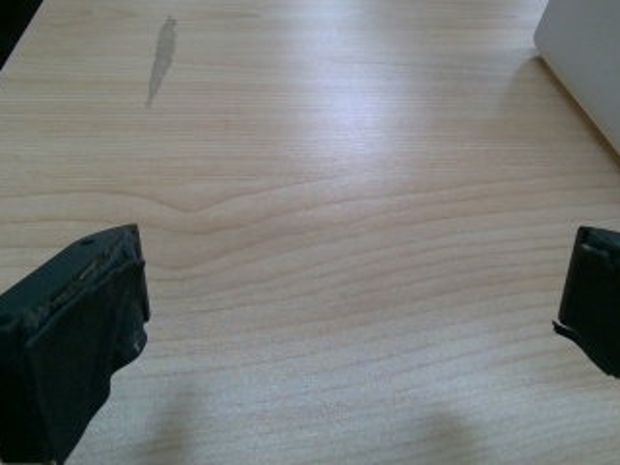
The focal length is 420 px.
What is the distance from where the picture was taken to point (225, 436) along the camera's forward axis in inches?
4.12

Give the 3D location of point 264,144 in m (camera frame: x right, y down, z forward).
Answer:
(-0.020, -0.038, 0.181)

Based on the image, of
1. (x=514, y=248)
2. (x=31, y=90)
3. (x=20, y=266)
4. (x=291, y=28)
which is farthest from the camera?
(x=291, y=28)

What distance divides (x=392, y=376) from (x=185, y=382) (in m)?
0.057

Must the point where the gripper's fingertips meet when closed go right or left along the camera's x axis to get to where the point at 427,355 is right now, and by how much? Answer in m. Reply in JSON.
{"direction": "right", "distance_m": 0.025}

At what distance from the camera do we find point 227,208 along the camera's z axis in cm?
15.5

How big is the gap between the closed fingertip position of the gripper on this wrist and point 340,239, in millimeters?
37

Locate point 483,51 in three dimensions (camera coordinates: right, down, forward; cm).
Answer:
(10.6, -11.1, 25.6)

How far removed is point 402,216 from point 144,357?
10.1 cm

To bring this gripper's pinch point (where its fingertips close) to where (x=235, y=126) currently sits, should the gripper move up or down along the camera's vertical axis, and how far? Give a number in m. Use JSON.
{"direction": "up", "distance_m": 0.054}

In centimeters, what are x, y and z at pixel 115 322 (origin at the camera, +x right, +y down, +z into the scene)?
(-3.4, 1.6, 7.4)

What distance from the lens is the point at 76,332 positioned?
0.207 ft

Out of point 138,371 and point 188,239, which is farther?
point 188,239

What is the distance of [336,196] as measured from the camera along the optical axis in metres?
0.164

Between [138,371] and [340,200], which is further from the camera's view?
[340,200]

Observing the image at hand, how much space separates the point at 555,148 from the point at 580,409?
0.126 metres

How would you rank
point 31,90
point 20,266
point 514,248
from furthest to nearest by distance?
point 31,90 > point 514,248 > point 20,266

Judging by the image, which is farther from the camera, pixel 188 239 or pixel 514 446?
pixel 188 239

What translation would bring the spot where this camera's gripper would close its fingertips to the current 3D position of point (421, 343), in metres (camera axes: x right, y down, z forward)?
(0.024, 0.026, 0.012)

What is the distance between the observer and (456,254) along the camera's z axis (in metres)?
0.150

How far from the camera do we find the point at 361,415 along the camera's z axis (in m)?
0.111

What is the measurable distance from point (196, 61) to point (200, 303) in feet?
0.485

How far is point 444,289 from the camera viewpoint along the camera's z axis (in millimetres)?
139

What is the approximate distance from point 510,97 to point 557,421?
0.558 feet

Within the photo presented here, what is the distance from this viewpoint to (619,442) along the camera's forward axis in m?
0.112

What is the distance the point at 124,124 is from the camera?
18.2 centimetres

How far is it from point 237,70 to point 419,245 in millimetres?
135
